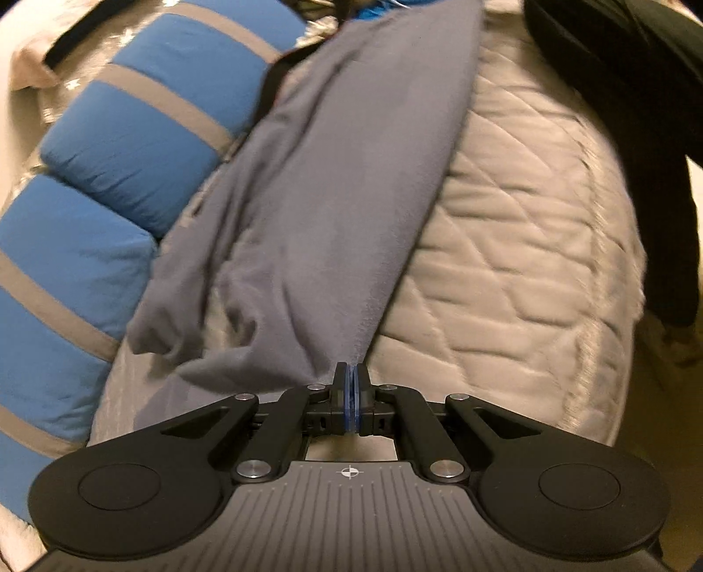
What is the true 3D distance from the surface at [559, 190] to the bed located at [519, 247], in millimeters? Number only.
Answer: 56
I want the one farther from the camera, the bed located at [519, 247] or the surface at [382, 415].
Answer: bed located at [519, 247]
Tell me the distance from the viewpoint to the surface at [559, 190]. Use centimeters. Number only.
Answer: 17.8
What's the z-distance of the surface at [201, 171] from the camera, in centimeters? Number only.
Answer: 48.1
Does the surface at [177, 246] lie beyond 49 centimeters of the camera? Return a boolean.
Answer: False
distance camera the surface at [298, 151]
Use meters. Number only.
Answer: 0.330
